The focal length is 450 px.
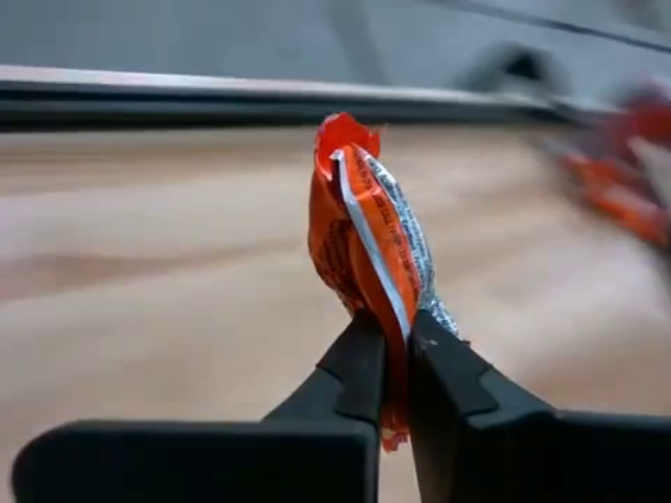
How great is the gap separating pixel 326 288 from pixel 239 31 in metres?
1.489

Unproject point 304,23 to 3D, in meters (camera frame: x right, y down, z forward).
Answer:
(-0.118, -0.862, 1.713)

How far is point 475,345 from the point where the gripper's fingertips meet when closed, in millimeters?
272

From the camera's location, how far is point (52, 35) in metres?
1.212

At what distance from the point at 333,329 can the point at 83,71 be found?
0.218 m

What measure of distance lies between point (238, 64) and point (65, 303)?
1.415 metres

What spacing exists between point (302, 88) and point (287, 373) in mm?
215

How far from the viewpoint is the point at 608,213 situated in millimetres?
526

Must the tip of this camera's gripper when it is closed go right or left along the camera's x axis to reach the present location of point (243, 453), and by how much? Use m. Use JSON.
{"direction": "left", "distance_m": 0.021}

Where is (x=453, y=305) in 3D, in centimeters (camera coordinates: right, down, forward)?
(9.5, 4.3, 36.1)

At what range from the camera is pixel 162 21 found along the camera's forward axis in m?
1.401

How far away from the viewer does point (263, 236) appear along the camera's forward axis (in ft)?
0.992

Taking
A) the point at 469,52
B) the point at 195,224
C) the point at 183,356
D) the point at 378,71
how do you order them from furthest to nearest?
the point at 469,52 → the point at 378,71 → the point at 195,224 → the point at 183,356

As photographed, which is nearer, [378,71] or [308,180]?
[308,180]

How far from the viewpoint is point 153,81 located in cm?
29.0

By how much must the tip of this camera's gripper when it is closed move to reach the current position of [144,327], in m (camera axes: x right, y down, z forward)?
(-0.117, 0.021, 0.138)

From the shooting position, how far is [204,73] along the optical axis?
1.405 metres

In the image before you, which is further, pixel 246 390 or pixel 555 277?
pixel 555 277

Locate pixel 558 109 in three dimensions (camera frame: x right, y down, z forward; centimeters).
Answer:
(26.3, -16.8, 52.5)

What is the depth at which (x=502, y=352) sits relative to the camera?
36.8 centimetres

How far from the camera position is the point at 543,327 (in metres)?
0.404

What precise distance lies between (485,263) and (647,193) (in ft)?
1.086

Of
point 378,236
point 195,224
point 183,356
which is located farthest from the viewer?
point 195,224

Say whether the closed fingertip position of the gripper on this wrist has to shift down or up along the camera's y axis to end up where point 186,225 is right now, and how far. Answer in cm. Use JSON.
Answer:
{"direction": "up", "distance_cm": 3.6}

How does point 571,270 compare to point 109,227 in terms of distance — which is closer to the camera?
point 109,227

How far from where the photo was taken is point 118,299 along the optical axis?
0.807 feet

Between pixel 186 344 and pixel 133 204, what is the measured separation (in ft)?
0.289
